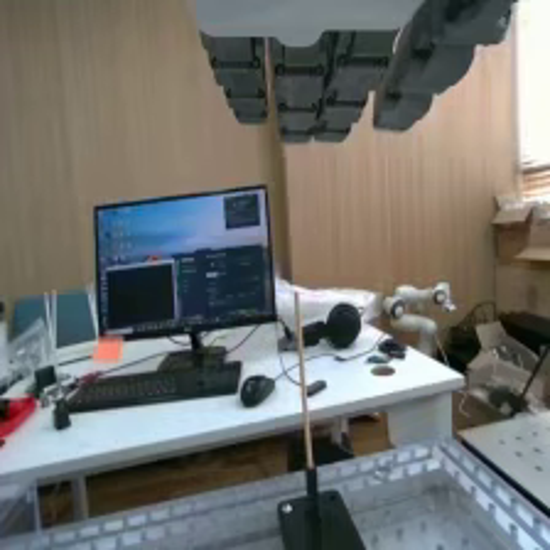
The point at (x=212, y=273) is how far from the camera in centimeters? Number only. 104
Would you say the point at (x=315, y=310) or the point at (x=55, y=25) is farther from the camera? point at (x=55, y=25)
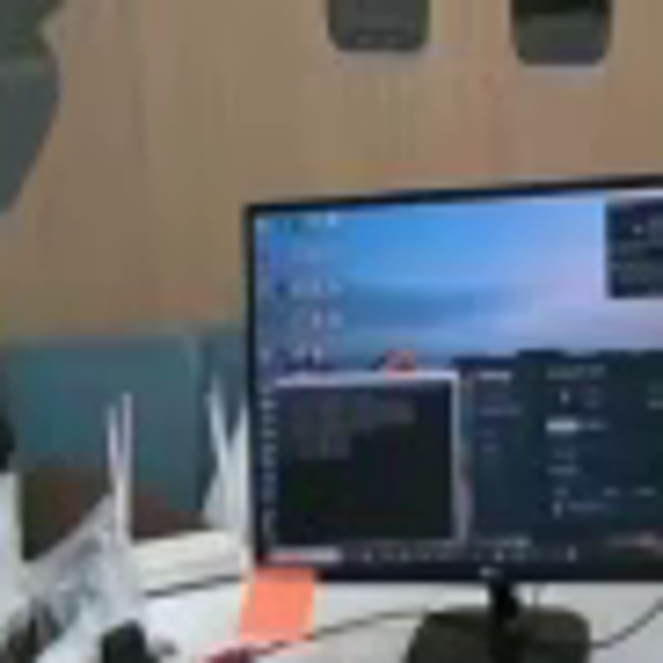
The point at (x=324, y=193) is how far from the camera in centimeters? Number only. 280
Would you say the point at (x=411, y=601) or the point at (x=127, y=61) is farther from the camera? point at (x=127, y=61)
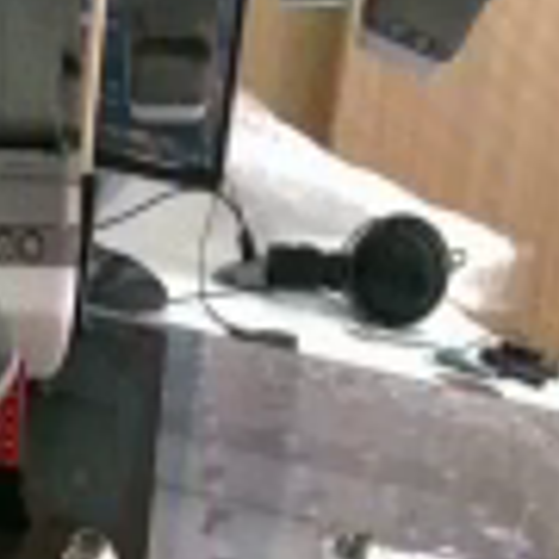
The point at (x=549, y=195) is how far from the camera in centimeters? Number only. 269
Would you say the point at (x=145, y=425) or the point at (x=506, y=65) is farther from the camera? point at (x=506, y=65)
